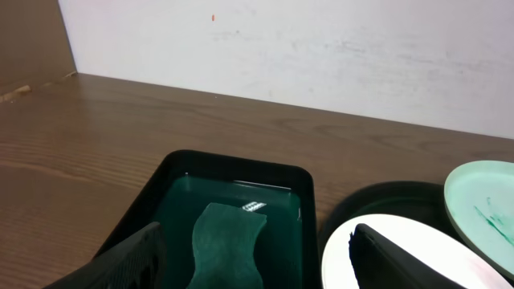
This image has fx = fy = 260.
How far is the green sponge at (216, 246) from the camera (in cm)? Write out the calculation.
True size ≈ 5.7 cm
Endpoints: (193, 245), (253, 248)
Size in the image = sqrt((253 - 193)^2 + (248 - 245)^2) = 60 px
Depth = focal length * true size / size in the image = 260 * 5.7 / 60 = 24.7 cm
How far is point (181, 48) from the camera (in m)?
0.565
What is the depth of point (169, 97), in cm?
57.6
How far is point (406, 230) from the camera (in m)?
0.296
